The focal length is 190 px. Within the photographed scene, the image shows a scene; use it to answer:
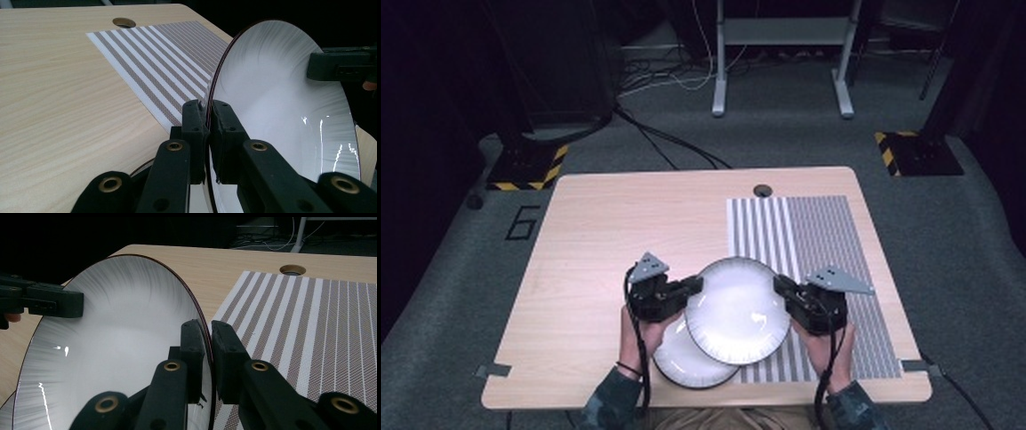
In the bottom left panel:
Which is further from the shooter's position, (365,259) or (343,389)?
(365,259)

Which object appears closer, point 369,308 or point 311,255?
point 369,308

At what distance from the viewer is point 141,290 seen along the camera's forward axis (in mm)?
152

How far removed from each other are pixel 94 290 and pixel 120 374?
0.246 ft

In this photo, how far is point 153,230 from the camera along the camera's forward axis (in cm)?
155.3

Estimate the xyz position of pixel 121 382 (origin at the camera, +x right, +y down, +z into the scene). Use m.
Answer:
(-0.051, 0.045, 0.147)

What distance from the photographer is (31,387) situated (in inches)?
6.21

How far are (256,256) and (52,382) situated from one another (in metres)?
0.470

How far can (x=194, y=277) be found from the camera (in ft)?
1.437

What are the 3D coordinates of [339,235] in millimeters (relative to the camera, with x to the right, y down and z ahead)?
(1440, -841, 1809)

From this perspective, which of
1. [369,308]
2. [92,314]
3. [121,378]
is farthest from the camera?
[369,308]

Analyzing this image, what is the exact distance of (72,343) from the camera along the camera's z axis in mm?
174

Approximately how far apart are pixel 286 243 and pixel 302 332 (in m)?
1.890

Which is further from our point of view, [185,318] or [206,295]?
[206,295]

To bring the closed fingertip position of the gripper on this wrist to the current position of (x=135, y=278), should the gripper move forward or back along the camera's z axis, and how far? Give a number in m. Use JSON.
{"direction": "forward", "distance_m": 0.036}

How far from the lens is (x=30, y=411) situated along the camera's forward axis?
14.4cm

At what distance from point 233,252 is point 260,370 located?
49.3cm

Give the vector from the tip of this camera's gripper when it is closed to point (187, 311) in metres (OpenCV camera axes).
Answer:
(-0.009, -0.016, 0.006)

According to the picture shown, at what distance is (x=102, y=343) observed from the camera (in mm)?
167

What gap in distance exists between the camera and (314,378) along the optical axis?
22.3cm

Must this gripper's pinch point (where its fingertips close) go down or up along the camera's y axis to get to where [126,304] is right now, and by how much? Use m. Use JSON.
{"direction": "up", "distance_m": 0.025}

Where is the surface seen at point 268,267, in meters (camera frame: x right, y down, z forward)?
(0.177, -0.125, 0.423)

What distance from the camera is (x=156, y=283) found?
5.45 inches

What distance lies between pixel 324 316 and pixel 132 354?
0.940ft

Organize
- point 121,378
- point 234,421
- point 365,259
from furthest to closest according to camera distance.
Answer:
1. point 365,259
2. point 234,421
3. point 121,378

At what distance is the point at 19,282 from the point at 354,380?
34.8 centimetres

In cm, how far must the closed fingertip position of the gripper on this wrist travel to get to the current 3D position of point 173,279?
4.1
